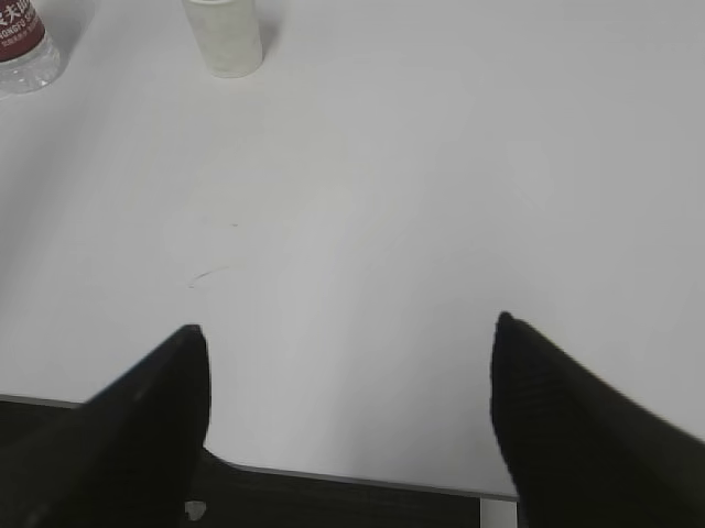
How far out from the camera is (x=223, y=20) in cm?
43.4

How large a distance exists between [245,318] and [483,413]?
160 mm

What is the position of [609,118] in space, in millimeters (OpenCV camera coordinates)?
(210, -104, 449)

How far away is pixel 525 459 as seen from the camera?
0.102 metres

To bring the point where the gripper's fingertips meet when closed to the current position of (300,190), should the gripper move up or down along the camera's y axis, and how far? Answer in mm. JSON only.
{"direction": "up", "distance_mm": 66}

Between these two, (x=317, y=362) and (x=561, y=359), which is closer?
(x=561, y=359)

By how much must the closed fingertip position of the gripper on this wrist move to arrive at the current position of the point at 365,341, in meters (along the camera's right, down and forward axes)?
(0.008, 0.037, 0.224)

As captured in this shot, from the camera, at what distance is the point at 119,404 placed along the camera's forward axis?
85 millimetres

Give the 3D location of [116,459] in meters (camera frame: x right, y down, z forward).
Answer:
(-0.033, 0.030, 0.075)

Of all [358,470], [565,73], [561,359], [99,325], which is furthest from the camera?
[565,73]

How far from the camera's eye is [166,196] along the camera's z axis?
414 mm

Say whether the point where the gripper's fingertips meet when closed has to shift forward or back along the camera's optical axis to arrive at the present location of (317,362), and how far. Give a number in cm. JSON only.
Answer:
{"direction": "forward", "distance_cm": 21.7}

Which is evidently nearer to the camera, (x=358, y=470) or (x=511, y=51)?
(x=358, y=470)

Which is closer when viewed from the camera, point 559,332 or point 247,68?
point 559,332

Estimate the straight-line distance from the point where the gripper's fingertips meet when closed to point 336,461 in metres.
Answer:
0.210

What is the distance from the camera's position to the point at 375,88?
0.476m

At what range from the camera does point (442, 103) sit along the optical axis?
1.521 feet

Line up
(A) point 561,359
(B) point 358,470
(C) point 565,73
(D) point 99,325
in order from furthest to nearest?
(C) point 565,73 → (D) point 99,325 → (B) point 358,470 → (A) point 561,359

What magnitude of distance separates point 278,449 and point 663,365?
9.33 inches

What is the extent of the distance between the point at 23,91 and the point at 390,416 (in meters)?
0.422

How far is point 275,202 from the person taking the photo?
408 millimetres

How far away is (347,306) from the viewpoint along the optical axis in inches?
14.15

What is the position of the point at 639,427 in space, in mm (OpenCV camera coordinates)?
(41, 26, 78)

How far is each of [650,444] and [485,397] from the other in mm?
261

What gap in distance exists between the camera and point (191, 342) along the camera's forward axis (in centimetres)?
10.6

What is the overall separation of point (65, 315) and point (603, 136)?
1.377 feet

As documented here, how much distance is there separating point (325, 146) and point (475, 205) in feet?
0.425
